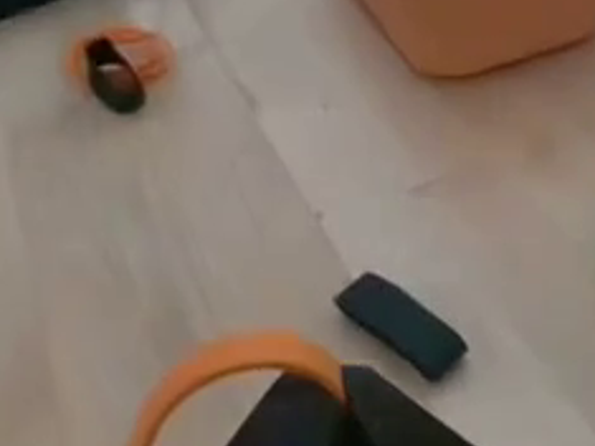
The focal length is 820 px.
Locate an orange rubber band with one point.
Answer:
[140,444]

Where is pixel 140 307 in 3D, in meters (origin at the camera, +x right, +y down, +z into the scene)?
(-0.073, 0.040, 0.380)

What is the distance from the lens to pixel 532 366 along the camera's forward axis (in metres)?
0.33

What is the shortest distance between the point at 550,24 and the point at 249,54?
6.95 inches

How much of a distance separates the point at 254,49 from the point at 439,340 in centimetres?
25.6

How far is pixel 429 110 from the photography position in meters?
0.44

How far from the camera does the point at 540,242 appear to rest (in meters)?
0.37

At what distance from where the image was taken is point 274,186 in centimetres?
42.2

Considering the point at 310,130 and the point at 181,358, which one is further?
the point at 310,130

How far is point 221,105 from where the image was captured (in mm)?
478

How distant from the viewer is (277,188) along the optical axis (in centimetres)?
42.0

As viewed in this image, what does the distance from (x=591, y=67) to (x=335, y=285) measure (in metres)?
0.19

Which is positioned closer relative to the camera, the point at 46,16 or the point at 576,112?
the point at 576,112

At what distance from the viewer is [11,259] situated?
0.42 m

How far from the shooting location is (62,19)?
0.58 meters

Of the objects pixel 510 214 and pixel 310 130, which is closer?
pixel 510 214

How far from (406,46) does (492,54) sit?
46 mm

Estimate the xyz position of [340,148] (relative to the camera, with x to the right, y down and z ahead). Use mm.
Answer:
(22, -39, 434)
